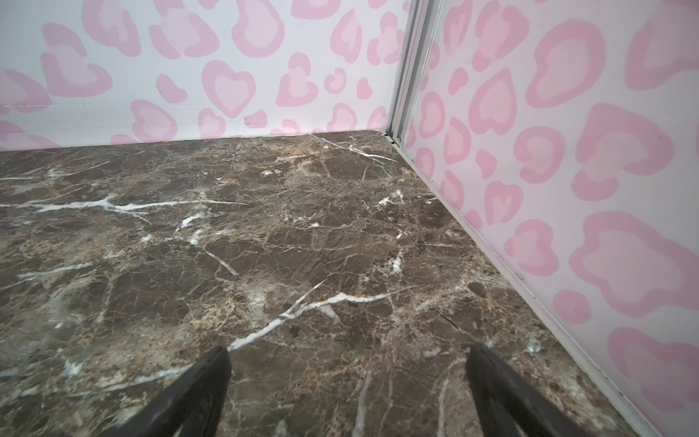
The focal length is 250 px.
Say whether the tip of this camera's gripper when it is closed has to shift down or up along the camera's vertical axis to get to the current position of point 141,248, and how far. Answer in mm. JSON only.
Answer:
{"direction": "up", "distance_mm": 26}

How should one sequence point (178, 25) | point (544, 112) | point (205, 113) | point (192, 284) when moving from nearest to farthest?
point (192, 284) < point (544, 112) < point (178, 25) < point (205, 113)

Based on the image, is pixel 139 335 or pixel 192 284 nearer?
pixel 139 335

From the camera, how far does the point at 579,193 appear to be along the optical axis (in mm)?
246

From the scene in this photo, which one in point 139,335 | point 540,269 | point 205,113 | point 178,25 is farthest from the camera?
point 205,113

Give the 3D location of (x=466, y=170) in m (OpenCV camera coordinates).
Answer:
(0.182, -0.069, 0.372)

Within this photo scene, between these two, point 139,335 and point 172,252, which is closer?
point 139,335

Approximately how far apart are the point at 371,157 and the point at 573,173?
23.9 cm

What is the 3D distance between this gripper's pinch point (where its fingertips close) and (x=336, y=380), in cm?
9.2

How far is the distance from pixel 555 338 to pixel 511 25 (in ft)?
1.036

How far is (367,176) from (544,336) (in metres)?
0.245

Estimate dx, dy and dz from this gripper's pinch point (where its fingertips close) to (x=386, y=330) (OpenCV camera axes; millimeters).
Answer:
(32, 32, 102)

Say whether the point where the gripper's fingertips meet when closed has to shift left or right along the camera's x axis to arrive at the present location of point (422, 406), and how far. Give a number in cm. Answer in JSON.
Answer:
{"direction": "right", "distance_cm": 5.2}

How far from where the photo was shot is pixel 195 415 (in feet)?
0.257

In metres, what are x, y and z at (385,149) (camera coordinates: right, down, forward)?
(0.063, -0.109, 0.405)

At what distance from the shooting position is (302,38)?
1.192ft

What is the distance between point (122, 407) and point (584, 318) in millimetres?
398

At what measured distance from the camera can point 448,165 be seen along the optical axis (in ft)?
1.329

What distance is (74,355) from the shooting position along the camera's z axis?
162 mm

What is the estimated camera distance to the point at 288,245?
0.245 m

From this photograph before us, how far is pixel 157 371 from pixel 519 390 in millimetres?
203

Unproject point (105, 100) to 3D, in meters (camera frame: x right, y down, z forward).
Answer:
(-0.330, -0.153, 0.333)

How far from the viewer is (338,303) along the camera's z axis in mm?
208

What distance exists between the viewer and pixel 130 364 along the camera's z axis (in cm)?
16.2

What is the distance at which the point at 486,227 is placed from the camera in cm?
35.2

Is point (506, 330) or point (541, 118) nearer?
point (506, 330)

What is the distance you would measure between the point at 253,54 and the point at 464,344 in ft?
1.394
